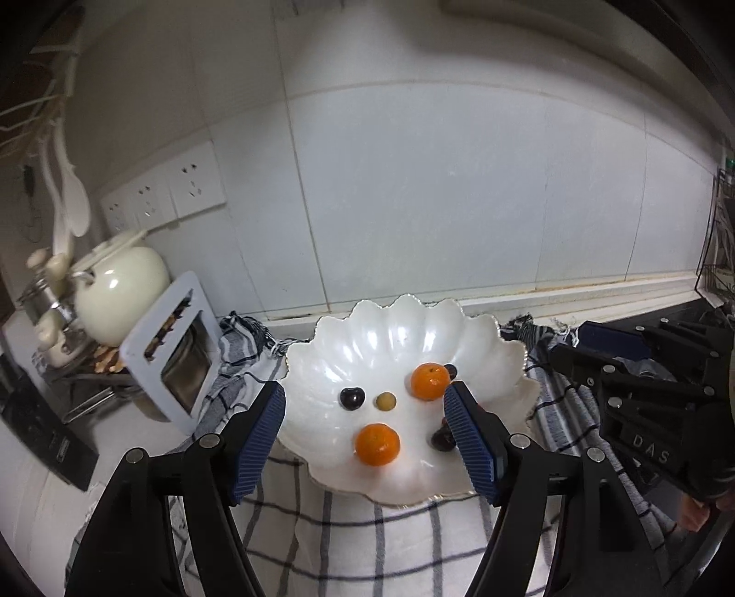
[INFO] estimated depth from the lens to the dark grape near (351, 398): 317mm
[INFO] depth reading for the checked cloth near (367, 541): 199mm
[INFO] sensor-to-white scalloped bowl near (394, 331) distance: 395mm
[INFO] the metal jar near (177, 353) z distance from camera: 319mm
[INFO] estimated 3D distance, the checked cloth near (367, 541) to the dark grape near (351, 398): 164mm
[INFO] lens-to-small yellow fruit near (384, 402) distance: 312mm
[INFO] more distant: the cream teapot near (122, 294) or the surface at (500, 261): the surface at (500, 261)
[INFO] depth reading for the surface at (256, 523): 216mm
